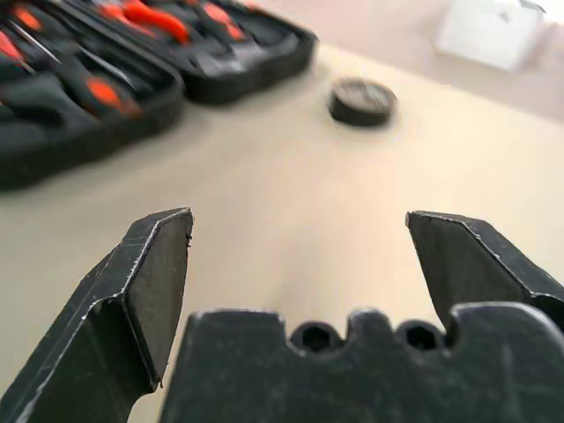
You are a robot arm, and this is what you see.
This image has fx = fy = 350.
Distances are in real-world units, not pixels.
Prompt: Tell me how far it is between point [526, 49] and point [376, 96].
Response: I'd say 21.9 cm.

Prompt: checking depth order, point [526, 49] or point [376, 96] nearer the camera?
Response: It's point [376, 96].

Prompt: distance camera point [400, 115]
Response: Roughly 29.0 cm.

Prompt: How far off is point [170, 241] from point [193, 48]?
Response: Approximately 24.6 cm.

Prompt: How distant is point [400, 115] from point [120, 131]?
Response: Somewhere around 21.5 cm.

